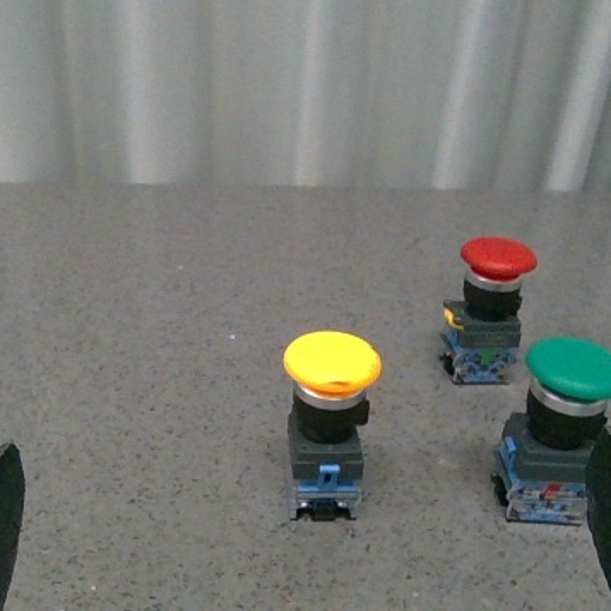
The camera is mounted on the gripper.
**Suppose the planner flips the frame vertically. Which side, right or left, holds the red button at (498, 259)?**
right

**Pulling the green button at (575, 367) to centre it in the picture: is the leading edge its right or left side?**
left

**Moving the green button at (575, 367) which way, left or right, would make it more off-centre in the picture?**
right

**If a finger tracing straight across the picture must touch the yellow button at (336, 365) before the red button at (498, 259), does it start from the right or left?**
left

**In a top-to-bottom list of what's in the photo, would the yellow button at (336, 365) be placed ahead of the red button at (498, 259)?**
no

